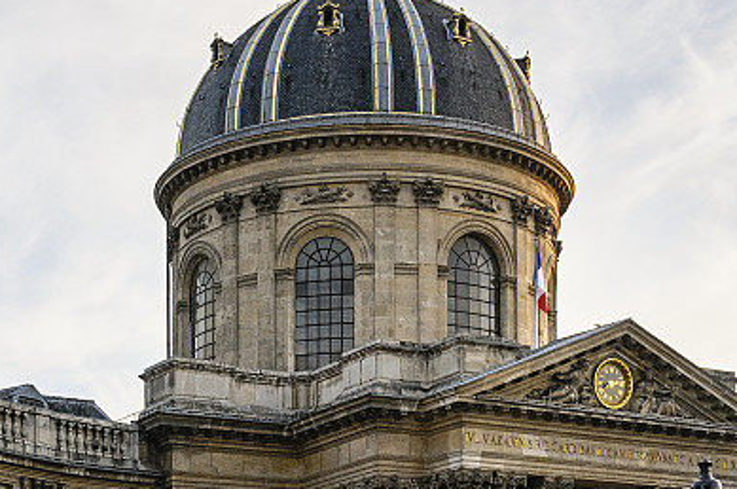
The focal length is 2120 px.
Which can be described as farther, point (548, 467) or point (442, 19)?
point (442, 19)

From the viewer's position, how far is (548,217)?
218 ft

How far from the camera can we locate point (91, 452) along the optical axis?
186ft

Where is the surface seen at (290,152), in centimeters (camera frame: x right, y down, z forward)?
(-234, -277, 6396)

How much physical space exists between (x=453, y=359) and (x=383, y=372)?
1.89 meters

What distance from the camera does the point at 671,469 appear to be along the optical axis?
57548 millimetres

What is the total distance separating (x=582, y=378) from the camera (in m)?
56.3

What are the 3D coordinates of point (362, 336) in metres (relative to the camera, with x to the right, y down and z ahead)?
(-0.17, 2.69, 62.20)

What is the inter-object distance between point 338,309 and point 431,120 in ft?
20.8

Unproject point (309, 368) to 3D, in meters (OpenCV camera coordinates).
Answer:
(-1.74, 3.68, 62.97)

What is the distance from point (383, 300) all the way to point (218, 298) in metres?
5.74

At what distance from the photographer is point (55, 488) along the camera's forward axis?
55.4 meters

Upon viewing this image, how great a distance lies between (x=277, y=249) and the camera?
6368 centimetres

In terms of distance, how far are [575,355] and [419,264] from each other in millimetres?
8200

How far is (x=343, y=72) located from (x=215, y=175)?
5130mm

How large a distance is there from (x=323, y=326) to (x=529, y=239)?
706 cm

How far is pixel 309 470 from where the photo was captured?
58665 mm

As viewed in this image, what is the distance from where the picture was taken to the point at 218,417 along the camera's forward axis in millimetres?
57532

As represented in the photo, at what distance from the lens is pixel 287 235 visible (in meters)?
63.6

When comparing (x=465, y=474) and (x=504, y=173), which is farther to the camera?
(x=504, y=173)

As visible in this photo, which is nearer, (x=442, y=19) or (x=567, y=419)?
(x=567, y=419)
